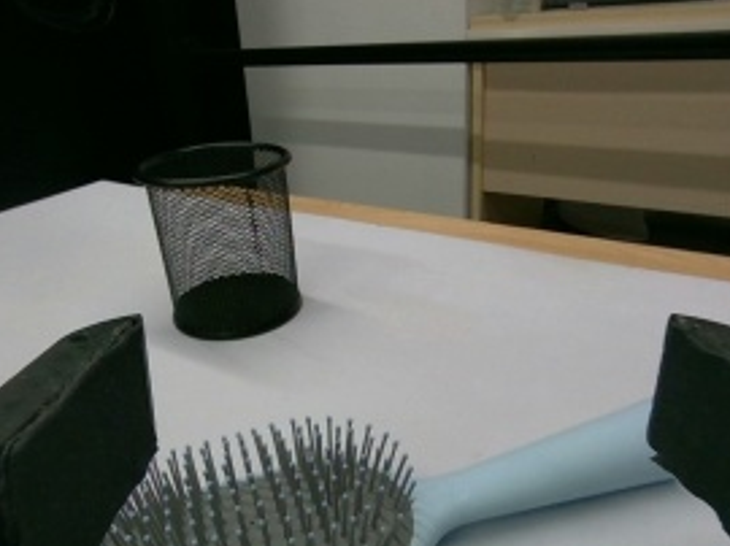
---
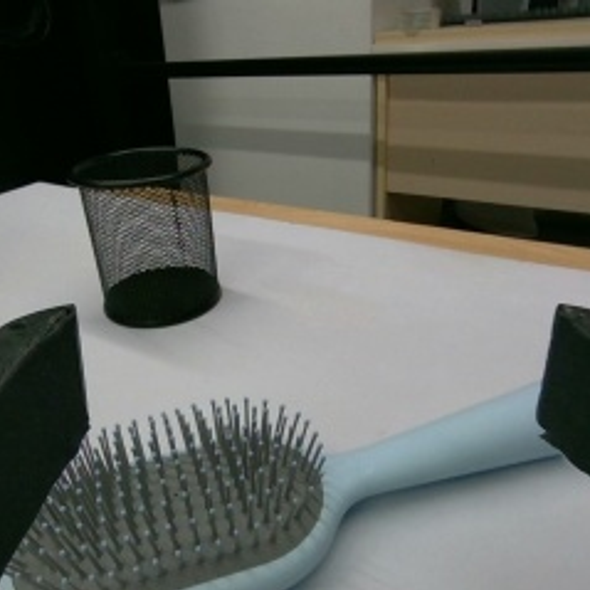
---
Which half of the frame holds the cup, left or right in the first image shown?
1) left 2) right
1)
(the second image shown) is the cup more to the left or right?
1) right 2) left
2)
